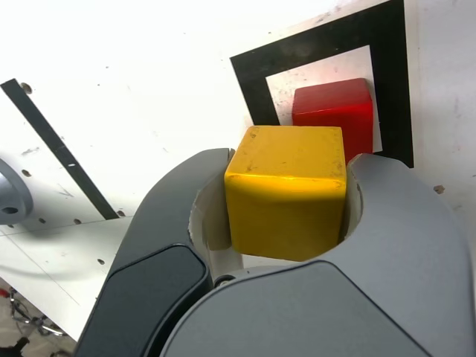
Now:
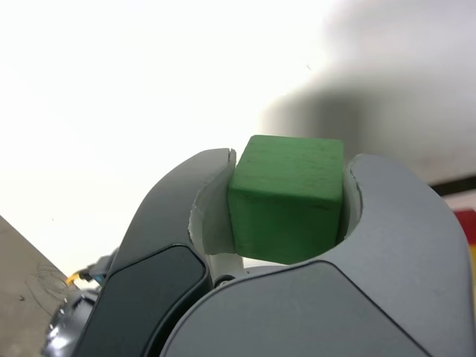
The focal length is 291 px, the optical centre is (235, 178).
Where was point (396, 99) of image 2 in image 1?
out of view
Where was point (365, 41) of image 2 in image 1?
out of view
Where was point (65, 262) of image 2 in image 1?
out of view
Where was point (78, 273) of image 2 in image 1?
out of view
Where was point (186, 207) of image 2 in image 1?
on the gripper
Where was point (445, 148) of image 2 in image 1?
out of view
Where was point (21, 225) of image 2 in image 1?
out of view
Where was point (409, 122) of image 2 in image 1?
out of view
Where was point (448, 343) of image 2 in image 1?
on the gripper
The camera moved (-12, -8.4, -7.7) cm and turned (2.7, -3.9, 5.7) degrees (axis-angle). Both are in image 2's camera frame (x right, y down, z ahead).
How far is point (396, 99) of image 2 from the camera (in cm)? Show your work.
Same point in image 1: out of view, so can't triangulate
Depth by eye ≈ 21.2 cm
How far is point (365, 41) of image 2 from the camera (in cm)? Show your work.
Same point in image 1: out of view, so can't triangulate
Depth by eye ≈ 19.5 cm
